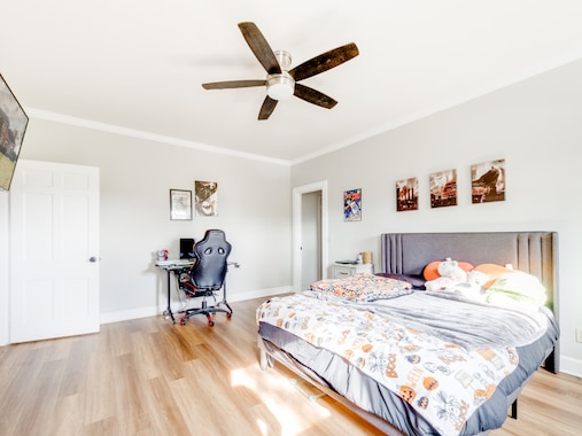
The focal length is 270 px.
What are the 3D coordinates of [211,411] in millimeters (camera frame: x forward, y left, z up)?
(1788, 545, -1309)

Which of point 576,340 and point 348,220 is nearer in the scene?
point 576,340

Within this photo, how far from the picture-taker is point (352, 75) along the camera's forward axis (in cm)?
259

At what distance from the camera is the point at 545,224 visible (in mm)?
2531

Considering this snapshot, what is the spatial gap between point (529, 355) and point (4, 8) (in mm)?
4028

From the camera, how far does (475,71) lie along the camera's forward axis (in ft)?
8.60

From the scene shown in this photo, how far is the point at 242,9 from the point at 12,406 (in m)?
3.14

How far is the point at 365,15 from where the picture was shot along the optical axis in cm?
190

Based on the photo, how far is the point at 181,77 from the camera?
8.21 feet

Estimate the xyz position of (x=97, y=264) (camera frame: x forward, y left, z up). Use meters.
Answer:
(3.14, 2.38, -0.57)

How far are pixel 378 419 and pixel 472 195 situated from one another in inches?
97.1

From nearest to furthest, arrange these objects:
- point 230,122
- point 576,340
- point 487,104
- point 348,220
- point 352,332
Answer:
point 352,332 → point 576,340 → point 487,104 → point 230,122 → point 348,220

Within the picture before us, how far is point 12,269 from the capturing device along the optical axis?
9.00 feet

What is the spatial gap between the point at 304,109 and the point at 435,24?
1527 millimetres

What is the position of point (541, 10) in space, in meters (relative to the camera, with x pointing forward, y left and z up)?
(1.95, -1.68, 1.40)

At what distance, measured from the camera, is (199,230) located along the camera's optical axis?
13.9 feet

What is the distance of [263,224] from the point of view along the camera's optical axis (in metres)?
5.04

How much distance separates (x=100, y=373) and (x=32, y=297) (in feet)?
4.83

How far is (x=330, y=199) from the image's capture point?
457cm

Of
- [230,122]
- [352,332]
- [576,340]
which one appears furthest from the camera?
[230,122]

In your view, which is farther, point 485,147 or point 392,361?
point 485,147

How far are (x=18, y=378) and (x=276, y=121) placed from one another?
363 centimetres

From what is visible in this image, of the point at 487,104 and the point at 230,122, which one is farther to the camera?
the point at 230,122
